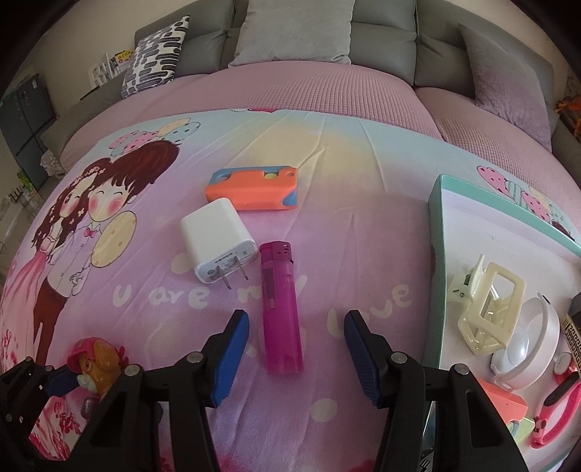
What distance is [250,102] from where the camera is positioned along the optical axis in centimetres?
31.6

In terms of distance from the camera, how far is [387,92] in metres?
0.343

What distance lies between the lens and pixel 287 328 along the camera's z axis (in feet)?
0.374

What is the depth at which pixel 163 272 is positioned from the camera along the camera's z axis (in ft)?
0.467

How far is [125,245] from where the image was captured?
0.158m

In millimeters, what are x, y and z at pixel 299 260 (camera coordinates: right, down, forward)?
(3, 2, 142)

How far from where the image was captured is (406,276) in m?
0.130

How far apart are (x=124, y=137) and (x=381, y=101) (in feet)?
1.568

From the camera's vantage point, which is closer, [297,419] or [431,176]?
[297,419]

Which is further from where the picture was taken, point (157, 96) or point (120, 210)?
point (157, 96)

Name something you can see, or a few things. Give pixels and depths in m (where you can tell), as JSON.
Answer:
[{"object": "cream hair clip", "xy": [487, 305]}, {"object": "teal-rimmed box", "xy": [435, 254], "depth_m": 0.121}, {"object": "toy dog", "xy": [97, 359]}, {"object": "white charger", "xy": [217, 236], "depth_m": 0.129}, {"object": "pink lighter", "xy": [281, 309], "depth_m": 0.119}]

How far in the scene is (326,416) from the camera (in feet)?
0.307

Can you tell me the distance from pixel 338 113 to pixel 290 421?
37.3cm

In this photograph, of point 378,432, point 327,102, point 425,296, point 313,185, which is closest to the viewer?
point 378,432

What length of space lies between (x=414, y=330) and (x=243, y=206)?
0.462ft

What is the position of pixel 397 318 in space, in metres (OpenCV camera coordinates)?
(0.060, 0.036, 0.117)

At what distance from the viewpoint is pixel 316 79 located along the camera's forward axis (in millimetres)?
363

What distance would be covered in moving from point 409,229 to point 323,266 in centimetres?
7.2
